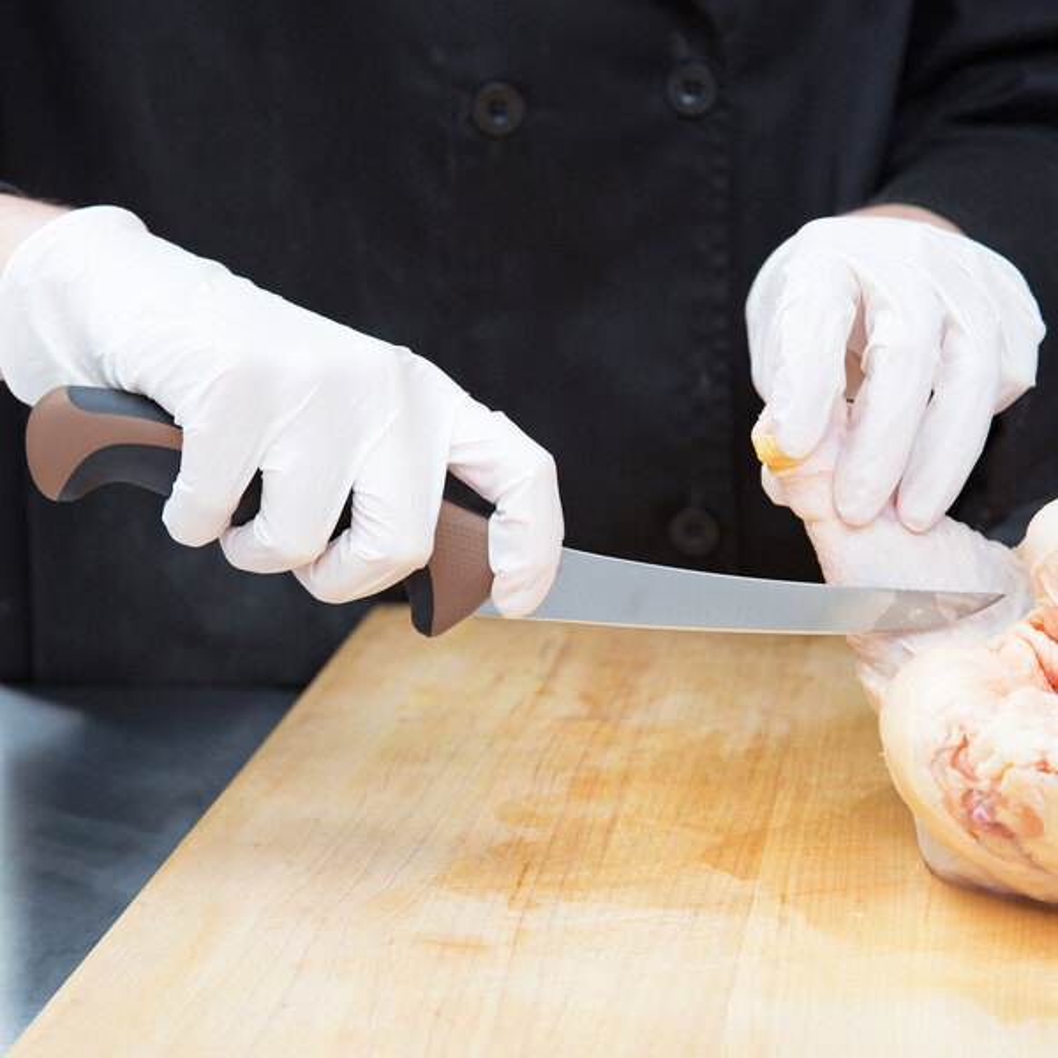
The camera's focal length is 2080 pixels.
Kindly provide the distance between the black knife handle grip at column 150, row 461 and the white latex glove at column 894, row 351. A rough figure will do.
226 millimeters

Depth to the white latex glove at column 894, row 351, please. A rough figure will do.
635 millimeters

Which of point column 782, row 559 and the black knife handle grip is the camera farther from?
point column 782, row 559

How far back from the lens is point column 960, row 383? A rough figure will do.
648 millimeters

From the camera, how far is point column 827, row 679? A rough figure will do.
743 millimeters

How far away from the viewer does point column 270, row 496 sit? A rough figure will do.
587 millimeters

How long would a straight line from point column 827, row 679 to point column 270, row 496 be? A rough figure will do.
246 millimeters

